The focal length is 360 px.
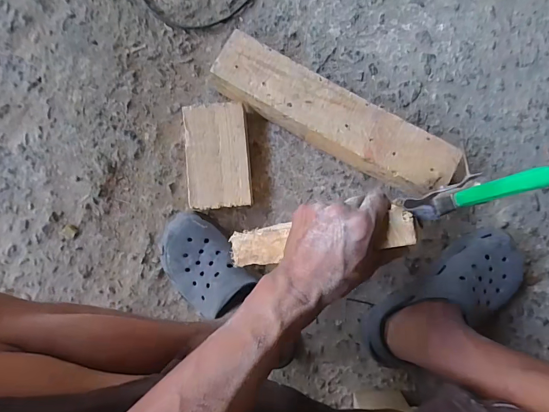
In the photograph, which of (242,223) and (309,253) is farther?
(242,223)

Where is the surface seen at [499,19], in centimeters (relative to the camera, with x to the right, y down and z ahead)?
(39.4, -32.6, 63.7)

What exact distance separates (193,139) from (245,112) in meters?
0.106

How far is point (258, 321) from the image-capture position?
1.032 ft

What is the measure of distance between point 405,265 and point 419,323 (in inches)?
5.15

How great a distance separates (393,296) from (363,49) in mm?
434

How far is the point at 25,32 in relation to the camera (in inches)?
25.37

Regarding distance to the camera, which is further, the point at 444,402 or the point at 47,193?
the point at 47,193

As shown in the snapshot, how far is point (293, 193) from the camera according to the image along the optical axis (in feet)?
2.042

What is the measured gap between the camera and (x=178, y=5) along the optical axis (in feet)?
2.103

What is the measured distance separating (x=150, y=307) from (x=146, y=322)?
25.1 cm

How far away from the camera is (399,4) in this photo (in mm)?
643

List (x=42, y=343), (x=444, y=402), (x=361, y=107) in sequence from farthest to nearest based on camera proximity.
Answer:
1. (x=361, y=107)
2. (x=444, y=402)
3. (x=42, y=343)

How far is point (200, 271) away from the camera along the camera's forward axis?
1.827 feet

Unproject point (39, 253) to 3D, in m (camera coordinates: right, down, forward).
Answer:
(-0.404, 0.081, 0.618)

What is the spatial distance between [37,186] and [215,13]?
1.423 ft

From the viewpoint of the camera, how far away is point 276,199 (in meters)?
0.621

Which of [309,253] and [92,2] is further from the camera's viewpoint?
[92,2]

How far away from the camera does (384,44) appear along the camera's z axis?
640mm

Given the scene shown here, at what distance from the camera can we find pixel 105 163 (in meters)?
0.622

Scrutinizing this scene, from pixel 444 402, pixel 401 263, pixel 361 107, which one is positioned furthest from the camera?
pixel 401 263

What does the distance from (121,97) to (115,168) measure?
0.409 feet

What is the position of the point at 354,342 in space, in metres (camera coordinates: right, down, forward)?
(0.136, 0.232, 0.610)
